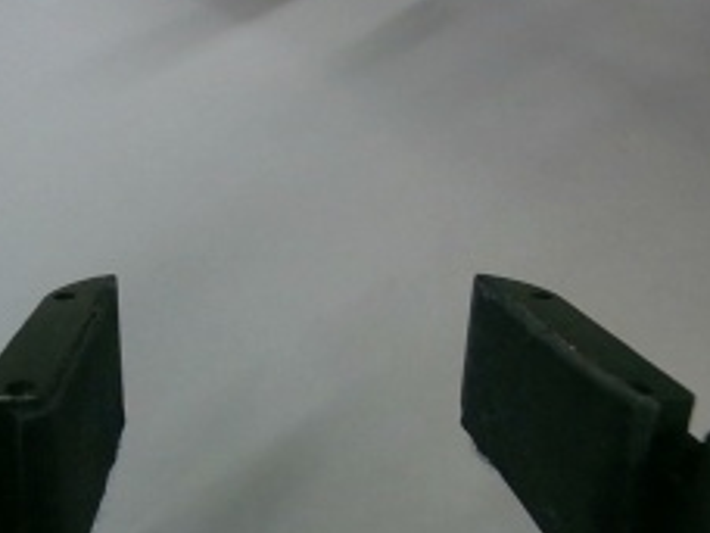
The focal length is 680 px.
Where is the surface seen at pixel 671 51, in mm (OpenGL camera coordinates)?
(100, 70, -240)

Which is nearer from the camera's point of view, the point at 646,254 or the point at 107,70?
the point at 646,254

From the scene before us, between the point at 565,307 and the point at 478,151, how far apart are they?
4.57 inches

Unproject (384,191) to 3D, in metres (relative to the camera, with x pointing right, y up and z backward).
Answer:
(0.007, 0.021, -0.191)

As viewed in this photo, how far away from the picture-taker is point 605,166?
206mm

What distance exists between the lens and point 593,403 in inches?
3.09

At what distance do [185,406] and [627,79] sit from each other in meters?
0.172

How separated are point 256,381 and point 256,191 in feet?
0.190

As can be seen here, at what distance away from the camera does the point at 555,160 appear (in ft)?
0.672

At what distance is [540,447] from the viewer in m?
0.088

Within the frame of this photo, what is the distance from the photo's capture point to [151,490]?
136mm

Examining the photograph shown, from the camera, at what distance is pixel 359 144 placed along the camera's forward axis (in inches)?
7.92

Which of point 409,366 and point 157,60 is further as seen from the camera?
point 157,60

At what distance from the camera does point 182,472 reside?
0.456ft

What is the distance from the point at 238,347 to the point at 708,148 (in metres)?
0.149

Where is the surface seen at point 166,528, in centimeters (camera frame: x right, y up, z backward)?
(-3.8, -5.3, -13.2)

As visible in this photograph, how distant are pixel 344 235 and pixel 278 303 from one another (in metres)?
0.028

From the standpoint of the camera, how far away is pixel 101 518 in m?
0.131

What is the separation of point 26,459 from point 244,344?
0.096 m

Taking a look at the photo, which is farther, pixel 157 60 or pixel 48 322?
pixel 157 60

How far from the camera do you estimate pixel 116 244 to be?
171 millimetres

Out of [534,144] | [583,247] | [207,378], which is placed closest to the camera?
[207,378]

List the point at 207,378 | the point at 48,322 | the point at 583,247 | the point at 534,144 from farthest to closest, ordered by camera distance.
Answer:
the point at 534,144 → the point at 583,247 → the point at 207,378 → the point at 48,322
